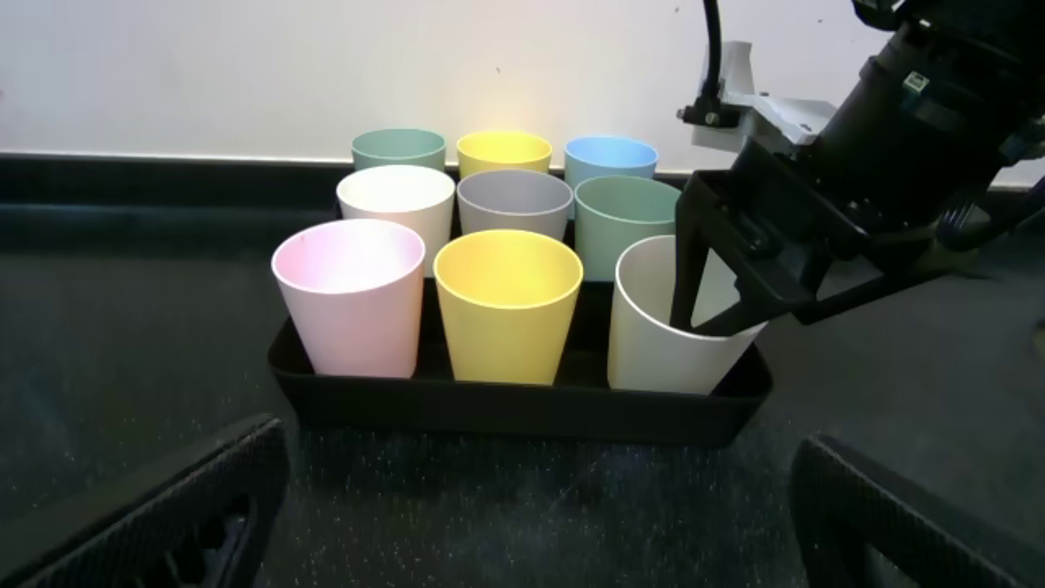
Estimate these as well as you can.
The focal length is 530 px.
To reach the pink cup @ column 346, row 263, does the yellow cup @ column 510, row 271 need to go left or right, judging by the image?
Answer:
Left
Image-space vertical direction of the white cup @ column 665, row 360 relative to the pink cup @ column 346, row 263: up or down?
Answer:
Down
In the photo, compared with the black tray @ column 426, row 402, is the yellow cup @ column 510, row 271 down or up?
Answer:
Up
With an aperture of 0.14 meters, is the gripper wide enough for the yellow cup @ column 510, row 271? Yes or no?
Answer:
Yes
